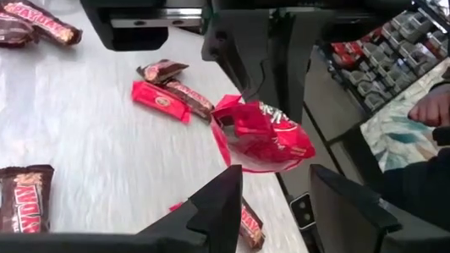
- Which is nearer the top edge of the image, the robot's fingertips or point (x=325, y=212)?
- The robot's fingertips are nearer the top of the image than point (x=325, y=212).
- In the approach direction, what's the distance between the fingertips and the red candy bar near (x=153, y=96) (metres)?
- That'd be 0.286 m.
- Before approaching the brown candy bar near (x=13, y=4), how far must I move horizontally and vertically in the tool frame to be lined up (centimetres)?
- You'd move 31.3 cm to the left and 9.2 cm up.
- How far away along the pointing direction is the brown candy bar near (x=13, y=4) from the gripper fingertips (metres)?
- Close to 0.282 m.
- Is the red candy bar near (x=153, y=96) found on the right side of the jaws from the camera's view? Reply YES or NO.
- NO
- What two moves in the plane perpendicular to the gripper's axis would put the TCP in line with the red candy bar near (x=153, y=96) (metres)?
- Aligning the claw with the red candy bar near (x=153, y=96) in gripper coordinates takes 0.150 m to the left and 0.027 m down.
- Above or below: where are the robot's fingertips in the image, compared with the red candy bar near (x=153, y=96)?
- The robot's fingertips appear below the red candy bar near (x=153, y=96) in the image.
